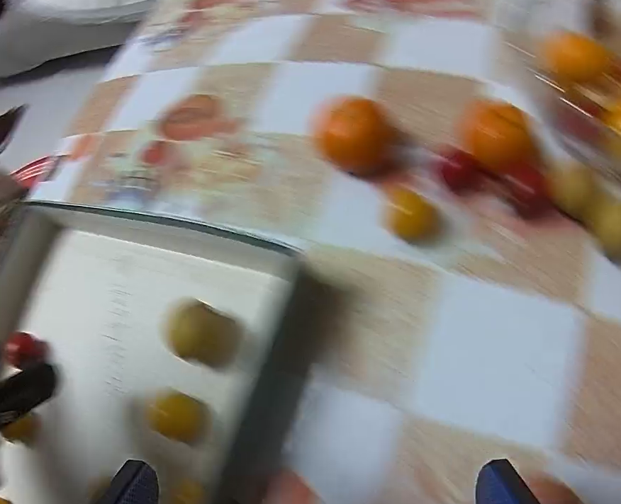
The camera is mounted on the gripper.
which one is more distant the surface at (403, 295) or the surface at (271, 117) The surface at (271, 117)
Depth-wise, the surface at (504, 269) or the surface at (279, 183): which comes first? The surface at (504, 269)
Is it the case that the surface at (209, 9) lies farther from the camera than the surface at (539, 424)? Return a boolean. True
